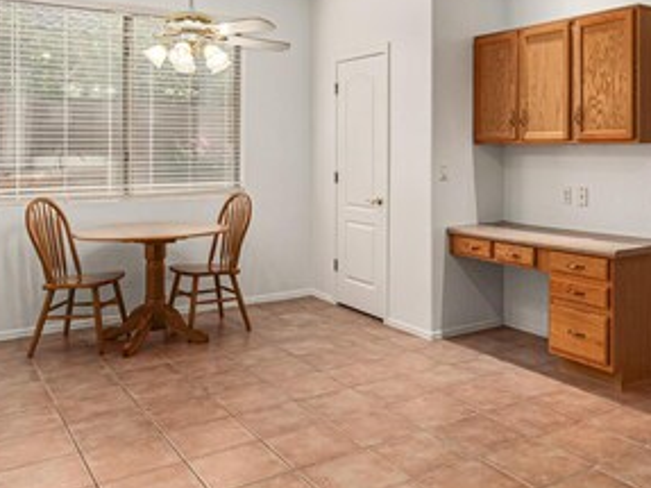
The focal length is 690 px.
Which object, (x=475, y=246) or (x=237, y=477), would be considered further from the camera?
(x=475, y=246)

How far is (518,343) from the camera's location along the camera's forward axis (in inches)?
188

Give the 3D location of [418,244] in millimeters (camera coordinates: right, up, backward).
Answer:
(688, 12, -5006)

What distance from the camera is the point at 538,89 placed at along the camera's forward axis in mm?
4343

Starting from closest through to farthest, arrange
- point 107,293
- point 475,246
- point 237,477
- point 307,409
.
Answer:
point 237,477, point 307,409, point 475,246, point 107,293

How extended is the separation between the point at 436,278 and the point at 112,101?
2820 millimetres

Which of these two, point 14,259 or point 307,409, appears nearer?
point 307,409

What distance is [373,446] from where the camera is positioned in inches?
128

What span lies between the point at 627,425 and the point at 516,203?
209 centimetres

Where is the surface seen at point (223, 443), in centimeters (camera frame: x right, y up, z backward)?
(-44, -88, -335)

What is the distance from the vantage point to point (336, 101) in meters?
5.85

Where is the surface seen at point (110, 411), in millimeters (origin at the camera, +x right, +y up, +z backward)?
(-1070, -829, -3814)

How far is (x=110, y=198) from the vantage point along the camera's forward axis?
5507 millimetres

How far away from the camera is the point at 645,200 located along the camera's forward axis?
4.04 metres

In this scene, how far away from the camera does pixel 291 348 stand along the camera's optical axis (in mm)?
4818

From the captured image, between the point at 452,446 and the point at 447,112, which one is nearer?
the point at 452,446

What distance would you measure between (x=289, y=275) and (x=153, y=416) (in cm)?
271

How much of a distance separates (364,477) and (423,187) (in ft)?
7.98

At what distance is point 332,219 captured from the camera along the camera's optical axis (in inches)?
239

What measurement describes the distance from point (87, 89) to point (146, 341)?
193cm

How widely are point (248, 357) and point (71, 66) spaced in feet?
8.38

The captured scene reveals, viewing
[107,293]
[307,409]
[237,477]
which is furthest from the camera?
[107,293]

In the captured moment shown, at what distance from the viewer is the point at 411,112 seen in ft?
16.3
